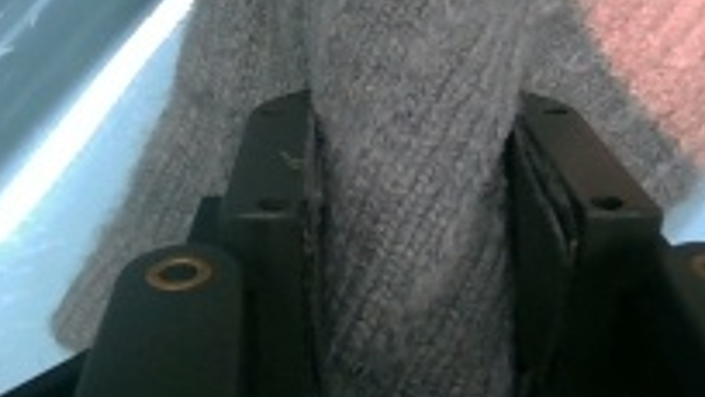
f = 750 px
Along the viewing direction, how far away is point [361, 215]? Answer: It's roughly 0.091 metres from the lens.
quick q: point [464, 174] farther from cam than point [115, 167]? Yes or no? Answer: No
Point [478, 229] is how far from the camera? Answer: About 0.091 metres.
